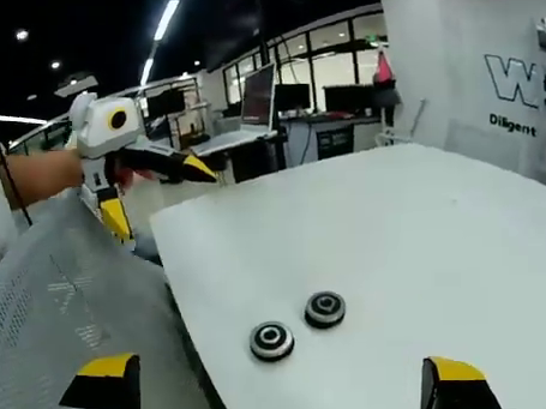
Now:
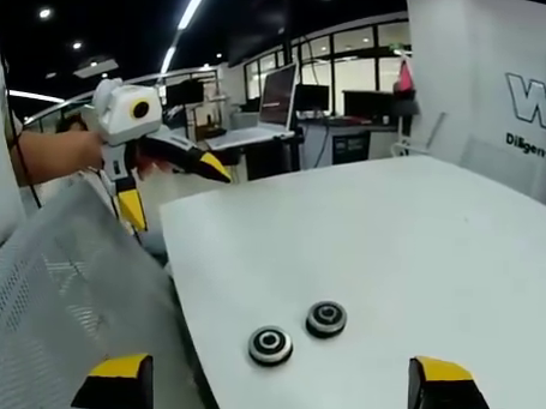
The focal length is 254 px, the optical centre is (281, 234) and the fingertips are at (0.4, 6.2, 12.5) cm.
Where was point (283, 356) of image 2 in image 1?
[285, 350]
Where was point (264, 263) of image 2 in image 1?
[258, 260]
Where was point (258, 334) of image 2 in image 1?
[259, 330]
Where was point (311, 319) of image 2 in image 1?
[310, 310]
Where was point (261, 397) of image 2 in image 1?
[266, 394]
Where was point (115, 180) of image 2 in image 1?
[97, 191]
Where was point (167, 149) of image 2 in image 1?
[148, 157]
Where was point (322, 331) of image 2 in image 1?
[322, 322]
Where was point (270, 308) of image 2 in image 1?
[267, 305]
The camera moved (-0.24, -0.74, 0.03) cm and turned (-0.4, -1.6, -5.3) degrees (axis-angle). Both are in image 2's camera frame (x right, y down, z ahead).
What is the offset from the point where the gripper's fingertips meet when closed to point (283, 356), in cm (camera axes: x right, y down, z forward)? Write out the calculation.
Match in image 1: (285, 350)
Lens distortion: small
Corrected for the turn = (285, 350) rotated by (0.4, 1.6, 5.3) degrees = (281, 348)
Shift in y = 348 − 356 = -8 px, too small to triangulate
Depth by eye ≈ 21.9 cm
Right of the camera ≈ 0.2 cm
Down from the camera ≈ 11.5 cm
From the fingertips = (right, down, depth) − fingertips = (0.2, 11.5, 21.9) − (0.4, 6.2, 12.5) = (-0.2, 5.3, 9.4) cm
Would the fingertips close on that exact spot? no
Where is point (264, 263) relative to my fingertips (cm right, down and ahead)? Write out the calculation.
Match in image 1: (258, 260)
Lens distortion: small
Corrected for the turn = (258, 260) rotated by (0.4, 1.6, 5.3) degrees = (263, 256)
Shift in y = 256 − 263 = -7 px, too small to triangulate
Depth by eye ≈ 36.7 cm
Right of the camera = (x − centre x) × depth ÷ focal length = (264 − 281) × 36.7 ÷ 254 = -2.5 cm
Down from the camera = (y − centre y) × depth ÷ focal length = (263 − 234) × 36.7 ÷ 254 = 4.2 cm
From the fingertips = (right, down, depth) − fingertips = (-2.5, 4.2, 36.7) − (0.4, 6.2, 12.5) = (-2.9, -2.0, 24.2) cm
Would the fingertips close on that exact spot? no
